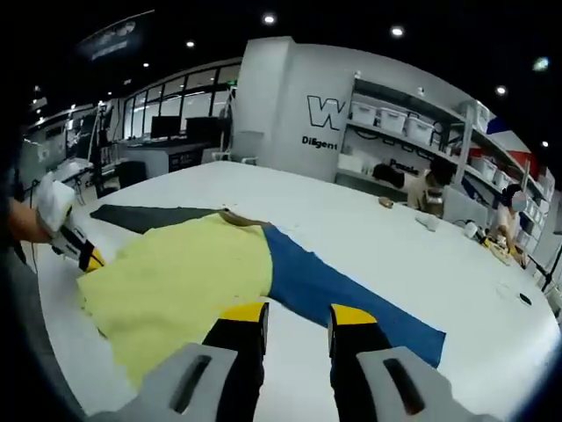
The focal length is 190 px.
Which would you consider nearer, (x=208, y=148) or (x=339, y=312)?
(x=339, y=312)

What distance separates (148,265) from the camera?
0.764 feet

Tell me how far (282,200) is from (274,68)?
7.764ft

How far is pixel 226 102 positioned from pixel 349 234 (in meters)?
2.57

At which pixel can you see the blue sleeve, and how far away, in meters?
[342, 294], 0.284 meters

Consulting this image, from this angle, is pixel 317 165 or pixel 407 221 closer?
pixel 407 221

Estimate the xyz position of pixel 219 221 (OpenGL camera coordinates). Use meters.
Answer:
(-0.170, -0.001, -0.418)

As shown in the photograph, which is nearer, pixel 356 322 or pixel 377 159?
pixel 356 322

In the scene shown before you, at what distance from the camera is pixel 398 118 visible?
1.48m

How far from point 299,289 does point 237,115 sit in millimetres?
2633

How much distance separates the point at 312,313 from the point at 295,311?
2.4 cm

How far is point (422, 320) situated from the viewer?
233 millimetres

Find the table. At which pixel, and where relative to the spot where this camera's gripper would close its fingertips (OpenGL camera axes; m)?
(369, 246), offset (0.186, -0.011, -0.315)

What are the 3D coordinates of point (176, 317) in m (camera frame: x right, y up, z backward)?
(-0.151, -0.127, -0.183)

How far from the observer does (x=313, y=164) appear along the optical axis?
8.352 ft

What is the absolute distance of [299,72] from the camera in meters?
2.05

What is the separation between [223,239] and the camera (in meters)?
0.36

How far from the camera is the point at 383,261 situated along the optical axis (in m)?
0.39

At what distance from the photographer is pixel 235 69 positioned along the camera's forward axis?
257.0 centimetres
